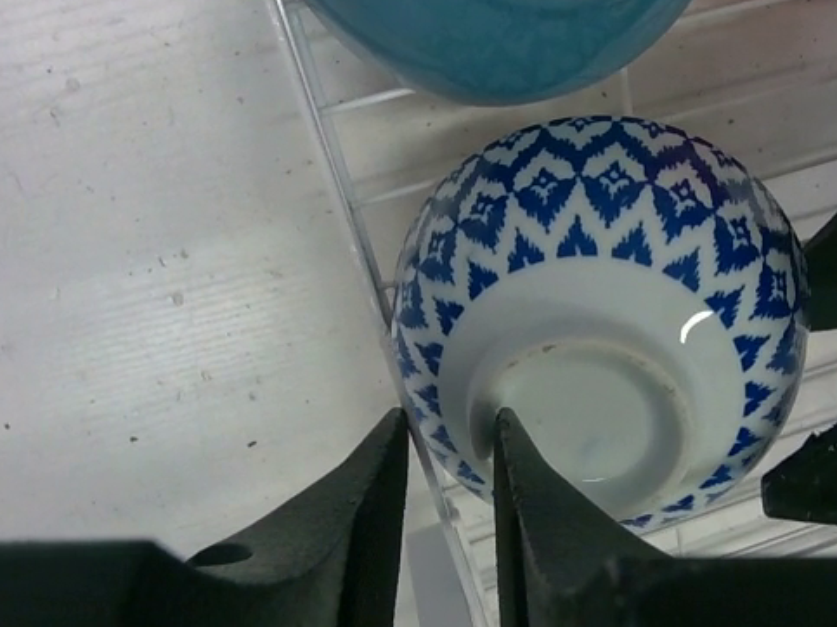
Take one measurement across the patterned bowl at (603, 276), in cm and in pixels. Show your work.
Actual size ≈ 9.5 cm
Opposite edges: (399, 273), (802, 360)
Size in pixels = √((802 - 399)² + (360 - 273)²) = 412 px
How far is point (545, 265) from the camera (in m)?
0.14
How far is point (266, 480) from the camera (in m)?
0.27
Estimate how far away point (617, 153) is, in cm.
14.6
